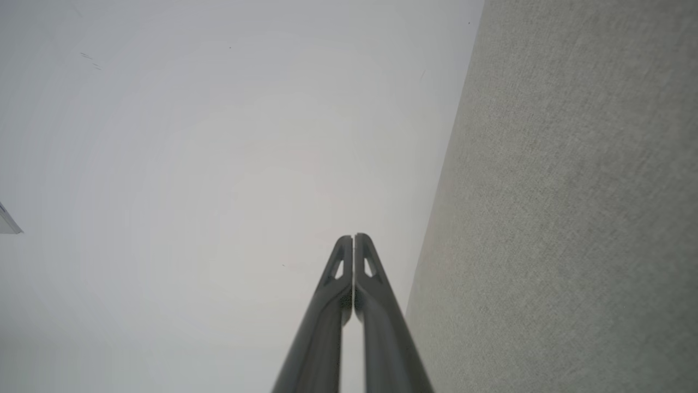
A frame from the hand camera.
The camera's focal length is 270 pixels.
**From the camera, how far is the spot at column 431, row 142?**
52.5cm.

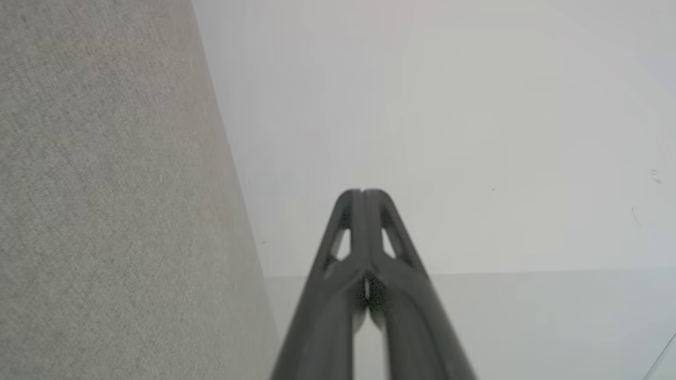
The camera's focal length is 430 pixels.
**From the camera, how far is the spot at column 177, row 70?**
29.0cm.

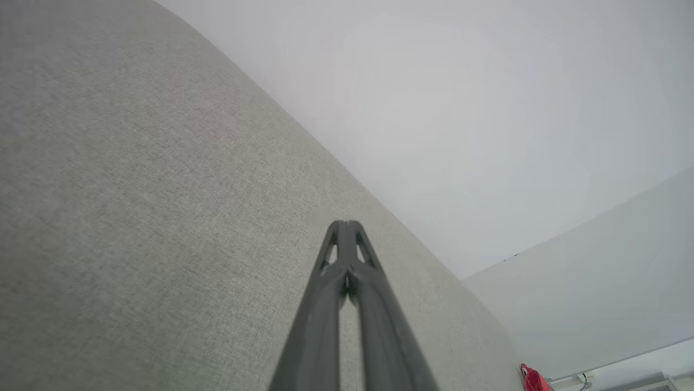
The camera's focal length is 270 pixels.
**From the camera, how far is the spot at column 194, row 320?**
15.1cm.

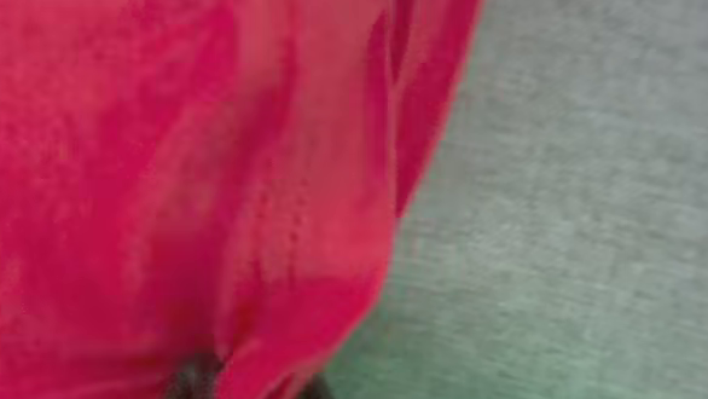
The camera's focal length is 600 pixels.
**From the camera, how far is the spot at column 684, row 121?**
10.1cm.

